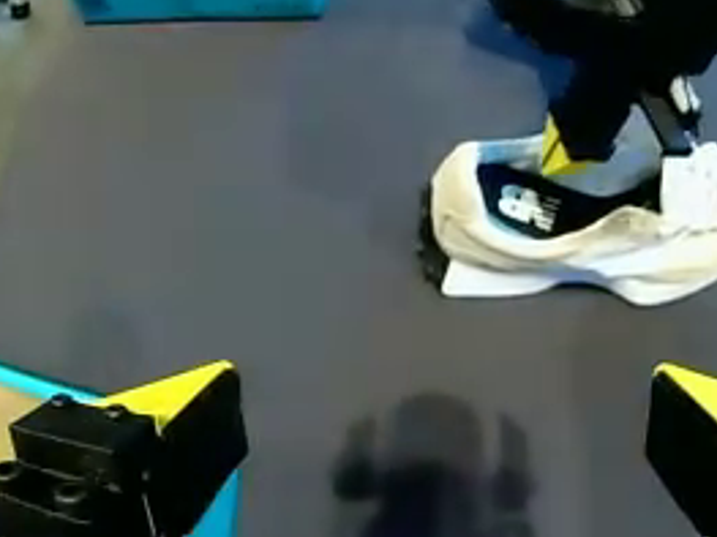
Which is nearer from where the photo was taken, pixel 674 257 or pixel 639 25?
pixel 639 25

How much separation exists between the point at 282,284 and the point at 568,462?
253mm

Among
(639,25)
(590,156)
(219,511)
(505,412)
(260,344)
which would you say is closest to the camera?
(639,25)

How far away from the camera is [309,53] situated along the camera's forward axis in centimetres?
53.7

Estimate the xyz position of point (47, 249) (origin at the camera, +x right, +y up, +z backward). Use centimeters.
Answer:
(-29.3, 0.5, -48.8)

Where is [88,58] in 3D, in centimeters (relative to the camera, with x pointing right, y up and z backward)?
(-31.3, 21.8, -57.0)

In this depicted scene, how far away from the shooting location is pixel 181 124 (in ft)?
1.71

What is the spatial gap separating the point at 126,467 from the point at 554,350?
38.5cm

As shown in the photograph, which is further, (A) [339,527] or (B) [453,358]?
(B) [453,358]

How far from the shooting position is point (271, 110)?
0.52 m

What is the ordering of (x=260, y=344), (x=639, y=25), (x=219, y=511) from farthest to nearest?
(x=260, y=344)
(x=219, y=511)
(x=639, y=25)

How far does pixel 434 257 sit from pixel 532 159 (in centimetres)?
11.2

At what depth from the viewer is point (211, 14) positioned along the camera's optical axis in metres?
0.56

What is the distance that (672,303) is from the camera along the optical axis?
40.9 cm

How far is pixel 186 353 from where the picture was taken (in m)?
0.44

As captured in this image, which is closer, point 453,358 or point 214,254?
point 453,358

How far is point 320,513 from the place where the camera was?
38.9 centimetres

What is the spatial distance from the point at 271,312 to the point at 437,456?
165mm

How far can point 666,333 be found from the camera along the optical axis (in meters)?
0.40

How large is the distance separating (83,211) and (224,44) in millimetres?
222

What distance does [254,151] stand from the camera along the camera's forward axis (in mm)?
500

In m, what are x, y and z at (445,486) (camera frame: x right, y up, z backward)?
(0.056, -0.156, -0.386)

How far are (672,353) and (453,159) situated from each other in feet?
0.76
